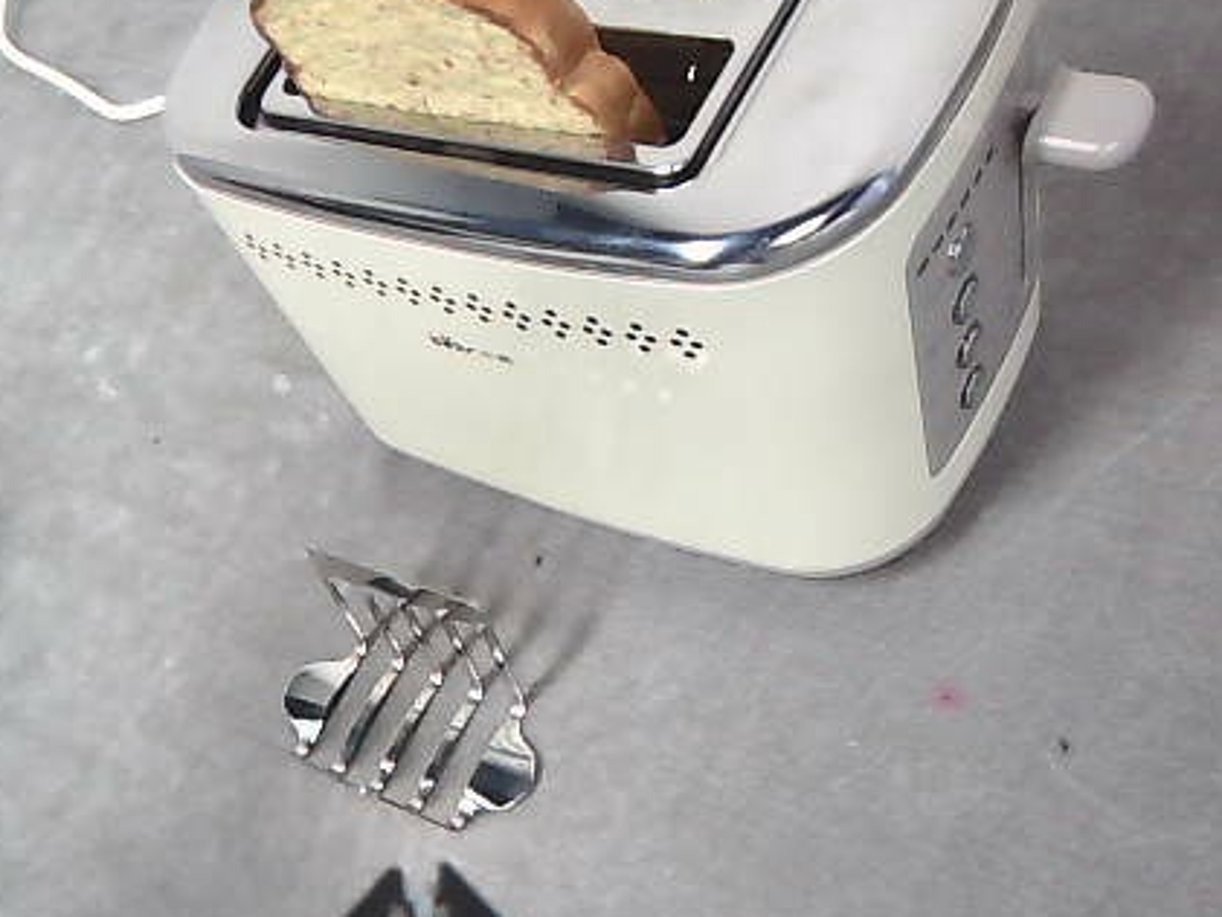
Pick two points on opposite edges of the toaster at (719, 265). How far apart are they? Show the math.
Real size: about 25.2 cm
Edges: (251, 265), (1037, 265)
Size in pixels = 1037 - 251 = 786 px
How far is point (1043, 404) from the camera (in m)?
0.467
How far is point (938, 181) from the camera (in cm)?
32.7
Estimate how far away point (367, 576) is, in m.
0.530
